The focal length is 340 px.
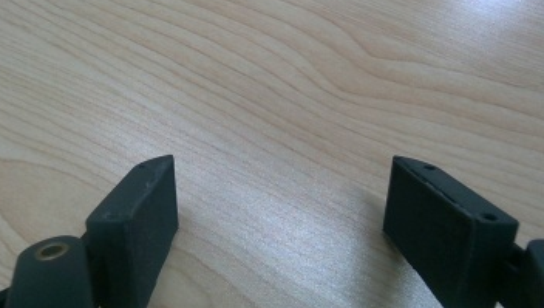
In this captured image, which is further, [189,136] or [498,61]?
[498,61]

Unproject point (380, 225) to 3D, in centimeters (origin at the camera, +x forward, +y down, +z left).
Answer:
(10.9, 2.3, -3.5)

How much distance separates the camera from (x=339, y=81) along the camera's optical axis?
0.14m

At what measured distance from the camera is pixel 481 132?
12.9cm

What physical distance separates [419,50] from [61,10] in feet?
0.54

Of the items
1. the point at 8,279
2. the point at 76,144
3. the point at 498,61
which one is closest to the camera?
the point at 8,279

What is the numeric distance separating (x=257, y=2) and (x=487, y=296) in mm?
146

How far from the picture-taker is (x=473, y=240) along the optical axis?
65mm

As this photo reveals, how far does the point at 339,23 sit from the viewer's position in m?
0.16

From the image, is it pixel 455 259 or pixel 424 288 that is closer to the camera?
pixel 455 259

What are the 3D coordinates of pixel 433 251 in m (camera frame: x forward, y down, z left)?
(0.076, 0.022, -0.036)

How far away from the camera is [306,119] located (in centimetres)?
12.8

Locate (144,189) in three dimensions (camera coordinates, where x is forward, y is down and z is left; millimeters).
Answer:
(72, 8, 28)

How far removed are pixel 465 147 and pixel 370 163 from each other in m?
0.04

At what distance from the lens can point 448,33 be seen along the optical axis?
156 millimetres

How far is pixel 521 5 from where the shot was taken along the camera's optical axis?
0.17 m

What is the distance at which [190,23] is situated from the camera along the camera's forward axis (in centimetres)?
15.2

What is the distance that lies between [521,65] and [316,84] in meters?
0.09

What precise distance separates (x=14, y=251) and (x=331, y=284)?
0.10m

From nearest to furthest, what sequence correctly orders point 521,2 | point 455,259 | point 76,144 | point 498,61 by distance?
1. point 455,259
2. point 76,144
3. point 498,61
4. point 521,2

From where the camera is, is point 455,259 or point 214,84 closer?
point 455,259

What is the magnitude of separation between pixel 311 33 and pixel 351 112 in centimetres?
4.5

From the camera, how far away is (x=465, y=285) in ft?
0.22
